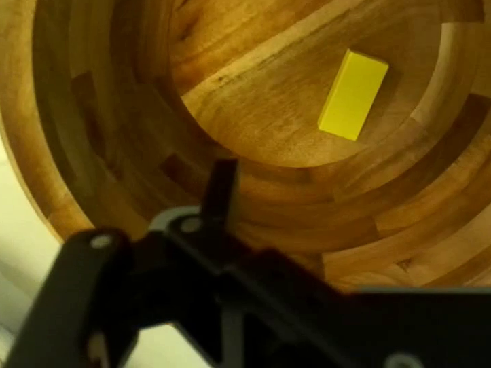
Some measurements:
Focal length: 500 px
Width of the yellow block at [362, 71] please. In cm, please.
~3.1 centimeters
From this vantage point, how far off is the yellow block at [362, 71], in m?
~0.339 meters
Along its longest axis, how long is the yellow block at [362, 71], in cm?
~5.9 centimeters
